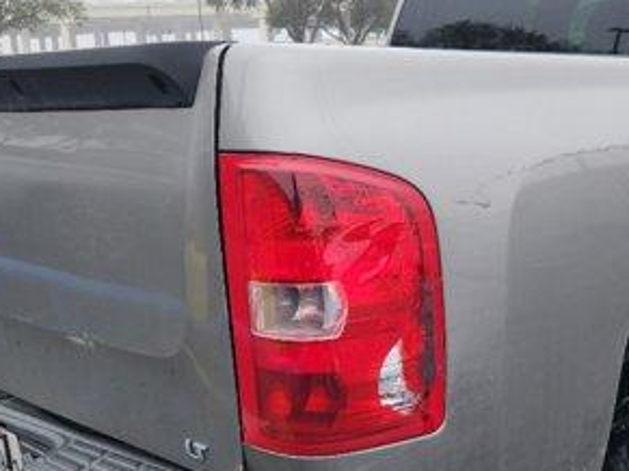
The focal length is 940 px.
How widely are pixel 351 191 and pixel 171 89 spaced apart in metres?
0.32

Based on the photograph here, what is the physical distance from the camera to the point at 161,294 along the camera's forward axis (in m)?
1.54

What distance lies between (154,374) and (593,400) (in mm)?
779

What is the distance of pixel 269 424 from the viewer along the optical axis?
1411mm

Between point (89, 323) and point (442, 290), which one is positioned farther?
point (89, 323)

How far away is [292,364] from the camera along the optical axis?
1.38m

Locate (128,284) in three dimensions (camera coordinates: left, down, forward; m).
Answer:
(0.30, 0.08, 1.59)

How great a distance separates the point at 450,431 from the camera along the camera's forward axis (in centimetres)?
144

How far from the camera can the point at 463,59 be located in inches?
62.0

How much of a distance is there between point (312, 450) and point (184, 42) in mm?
636

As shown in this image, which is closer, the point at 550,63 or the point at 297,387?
the point at 297,387

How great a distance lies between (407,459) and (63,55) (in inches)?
33.5

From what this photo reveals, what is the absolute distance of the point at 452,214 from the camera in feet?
4.68

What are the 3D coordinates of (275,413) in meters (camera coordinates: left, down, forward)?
(0.06, 0.27, 1.40)

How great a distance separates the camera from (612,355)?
1689 mm

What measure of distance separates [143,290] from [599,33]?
198cm

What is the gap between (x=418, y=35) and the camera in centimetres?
358

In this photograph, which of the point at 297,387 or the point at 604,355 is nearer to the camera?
the point at 297,387

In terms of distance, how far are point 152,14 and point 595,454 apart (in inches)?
2410

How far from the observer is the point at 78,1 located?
46.7 meters

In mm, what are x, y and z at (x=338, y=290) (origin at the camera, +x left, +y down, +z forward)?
(-36, 81, 1364)
